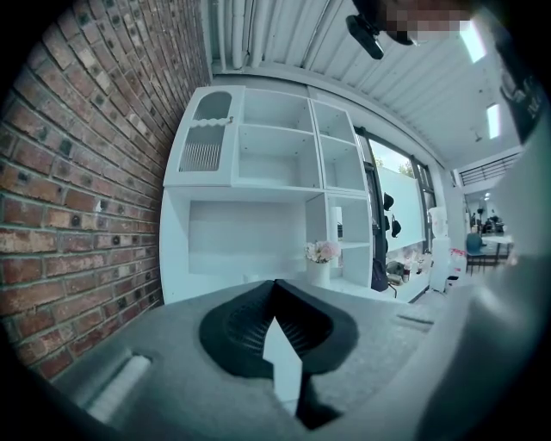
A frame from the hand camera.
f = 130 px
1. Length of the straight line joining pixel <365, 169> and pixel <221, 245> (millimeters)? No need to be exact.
Approx. 1818 mm.
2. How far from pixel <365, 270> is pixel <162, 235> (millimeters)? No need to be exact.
Approx. 977 mm.
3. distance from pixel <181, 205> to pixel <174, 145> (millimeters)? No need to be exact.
Approx. 286 mm.
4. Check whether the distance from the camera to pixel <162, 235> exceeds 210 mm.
Yep.
